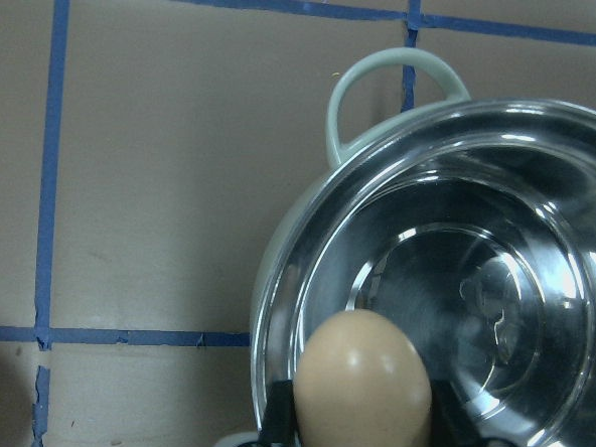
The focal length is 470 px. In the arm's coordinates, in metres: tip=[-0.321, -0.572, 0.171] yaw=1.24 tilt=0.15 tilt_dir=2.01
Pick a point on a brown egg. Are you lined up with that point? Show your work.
Brown egg: pixel (362, 388)
Where the gripper would land: (359, 410)
Gap right in the image ≈ -0.003 m
Gap up in the image ≈ 0.016 m
Image right, in the arm's axes = (cos(yaw), sin(yaw)) = (cos(1.24), sin(1.24)) = (0.325, 0.946)
Image up, in the arm's axes = (-sin(yaw), cos(yaw)) = (-0.946, 0.325)
Move = gap right × image right + gap up × image up = -0.003 × (0.325, 0.946) + 0.016 × (-0.946, 0.325) = (-0.016, 0.002) m
New position = tip + move = (-0.321, -0.572) + (-0.016, 0.002) = (-0.337, -0.570) m
Distance to move = √((-0.016)² + 0.002²) = 0.016 m
Lined up (within 0.02 m)? 0.016 < 0.02, so yes
